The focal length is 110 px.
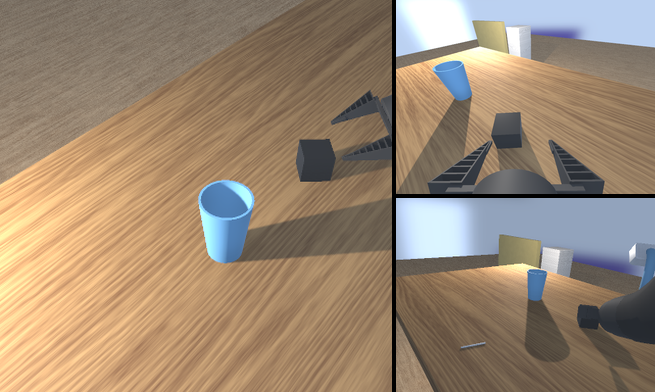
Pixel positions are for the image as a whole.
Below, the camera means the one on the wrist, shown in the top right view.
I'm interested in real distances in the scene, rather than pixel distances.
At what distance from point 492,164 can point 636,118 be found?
31.8cm

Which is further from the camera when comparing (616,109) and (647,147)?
(616,109)

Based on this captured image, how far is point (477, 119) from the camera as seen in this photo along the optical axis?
0.838 ft

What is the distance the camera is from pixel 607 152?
187 millimetres

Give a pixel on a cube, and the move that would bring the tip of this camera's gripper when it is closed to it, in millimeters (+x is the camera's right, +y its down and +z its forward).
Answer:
(507, 130), offset (-22, -13, 12)

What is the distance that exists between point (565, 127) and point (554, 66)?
0.308 metres

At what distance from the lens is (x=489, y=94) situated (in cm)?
32.7

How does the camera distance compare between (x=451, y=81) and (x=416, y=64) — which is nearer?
(x=451, y=81)

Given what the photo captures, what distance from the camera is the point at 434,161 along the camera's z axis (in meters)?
0.186

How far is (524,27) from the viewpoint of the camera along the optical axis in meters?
1.331

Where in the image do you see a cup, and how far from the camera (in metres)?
[454, 79], 0.262 metres

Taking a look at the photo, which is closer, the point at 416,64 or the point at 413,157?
the point at 413,157

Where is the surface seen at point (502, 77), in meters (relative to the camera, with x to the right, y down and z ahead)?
(-0.086, -0.075, 0.407)

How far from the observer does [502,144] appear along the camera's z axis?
0.189 m

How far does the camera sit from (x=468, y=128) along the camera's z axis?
0.235 m

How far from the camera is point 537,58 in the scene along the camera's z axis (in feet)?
8.420

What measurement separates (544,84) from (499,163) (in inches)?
10.23

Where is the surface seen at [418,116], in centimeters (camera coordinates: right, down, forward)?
(-26.7, 4.9, 26.8)

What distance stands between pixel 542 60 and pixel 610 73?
1.328m
